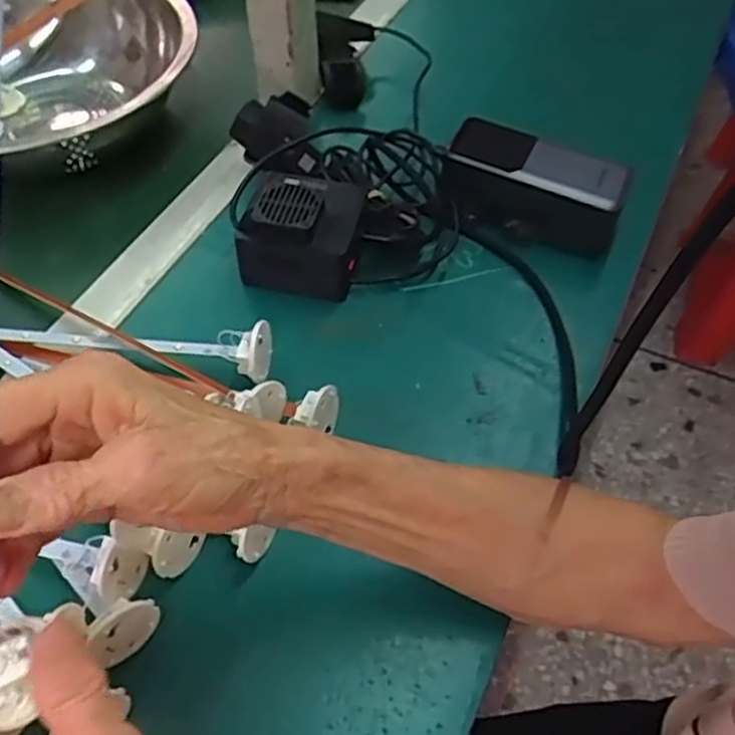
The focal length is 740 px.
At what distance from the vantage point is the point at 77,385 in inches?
10.21

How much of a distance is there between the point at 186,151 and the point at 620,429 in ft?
3.33

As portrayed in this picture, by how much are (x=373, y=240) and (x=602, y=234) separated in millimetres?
160

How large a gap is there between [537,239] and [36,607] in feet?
1.31

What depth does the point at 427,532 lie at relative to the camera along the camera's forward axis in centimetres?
33.1

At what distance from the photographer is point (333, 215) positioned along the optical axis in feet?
1.65

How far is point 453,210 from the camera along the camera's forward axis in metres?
0.55

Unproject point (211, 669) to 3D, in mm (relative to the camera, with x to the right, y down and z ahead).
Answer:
(-76, 146, 357)

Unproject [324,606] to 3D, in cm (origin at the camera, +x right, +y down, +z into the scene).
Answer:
(-2.2, 12.4, 38.4)

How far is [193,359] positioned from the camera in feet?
1.51

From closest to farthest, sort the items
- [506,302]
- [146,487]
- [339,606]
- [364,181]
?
[146,487]
[339,606]
[506,302]
[364,181]

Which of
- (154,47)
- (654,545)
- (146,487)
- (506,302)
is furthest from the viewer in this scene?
(154,47)

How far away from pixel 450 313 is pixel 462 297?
0.02 metres

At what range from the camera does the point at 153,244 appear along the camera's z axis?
54.4 cm

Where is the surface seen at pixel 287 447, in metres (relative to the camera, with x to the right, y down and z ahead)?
(-0.031, 0.031, 0.289)

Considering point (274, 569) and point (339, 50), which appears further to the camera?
point (339, 50)

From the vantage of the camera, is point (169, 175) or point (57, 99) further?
point (57, 99)

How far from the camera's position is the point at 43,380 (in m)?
0.26

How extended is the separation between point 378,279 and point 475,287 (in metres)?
0.07

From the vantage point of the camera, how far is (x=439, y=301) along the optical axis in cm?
51.2

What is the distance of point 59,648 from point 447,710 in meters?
0.19

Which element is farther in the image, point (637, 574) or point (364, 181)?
point (364, 181)

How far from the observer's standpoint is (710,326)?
4.562ft
